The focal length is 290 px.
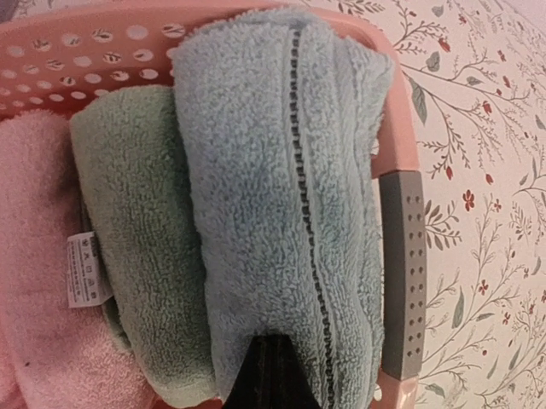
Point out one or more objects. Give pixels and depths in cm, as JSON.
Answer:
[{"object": "pink basket", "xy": [394, 102], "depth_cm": 9.4}, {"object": "sage green towel", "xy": [128, 221], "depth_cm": 9.8}, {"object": "pink towel", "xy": [34, 289], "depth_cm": 9.4}, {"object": "grey perforated strip", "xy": [403, 264], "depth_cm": 9.5}, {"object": "light blue towel", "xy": [273, 170], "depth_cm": 8.3}]

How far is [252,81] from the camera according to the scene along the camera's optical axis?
8.1 centimetres

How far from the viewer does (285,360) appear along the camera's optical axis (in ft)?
0.242

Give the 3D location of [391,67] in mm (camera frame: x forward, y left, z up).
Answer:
(91, -43, 48)

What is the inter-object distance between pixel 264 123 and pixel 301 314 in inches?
2.27

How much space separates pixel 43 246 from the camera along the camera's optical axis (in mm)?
99

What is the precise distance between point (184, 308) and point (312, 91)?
0.286 feet

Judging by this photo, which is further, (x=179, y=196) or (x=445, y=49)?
(x=445, y=49)

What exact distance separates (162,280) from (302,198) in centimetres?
6.0

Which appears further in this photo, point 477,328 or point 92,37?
point 477,328

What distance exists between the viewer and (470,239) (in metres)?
0.199

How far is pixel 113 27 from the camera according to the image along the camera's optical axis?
8.5 cm

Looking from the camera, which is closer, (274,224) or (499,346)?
(274,224)

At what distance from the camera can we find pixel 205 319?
102 millimetres

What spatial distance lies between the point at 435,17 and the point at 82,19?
30.1 cm

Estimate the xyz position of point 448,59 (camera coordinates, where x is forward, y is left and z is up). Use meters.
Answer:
(0.216, -0.167, 0.133)

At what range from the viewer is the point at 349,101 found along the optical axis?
85mm

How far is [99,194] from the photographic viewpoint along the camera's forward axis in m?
0.100
